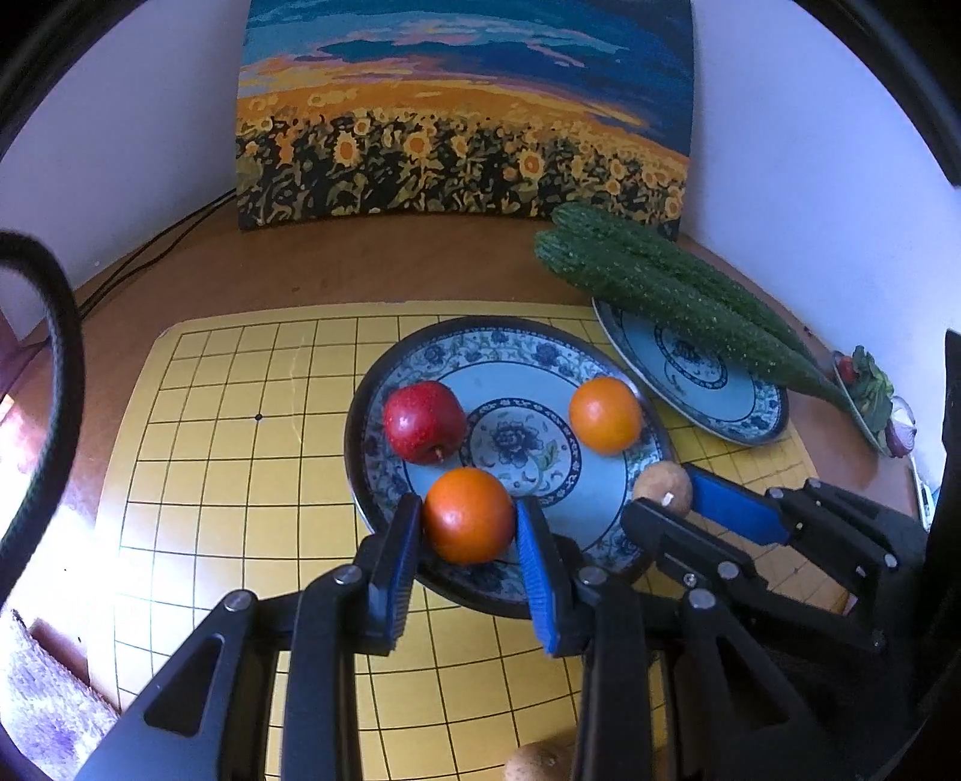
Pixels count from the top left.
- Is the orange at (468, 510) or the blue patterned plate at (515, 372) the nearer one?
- The orange
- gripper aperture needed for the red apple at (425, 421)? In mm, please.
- Approx. 30 millimetres
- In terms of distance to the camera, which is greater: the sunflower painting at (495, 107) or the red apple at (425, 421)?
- The sunflower painting
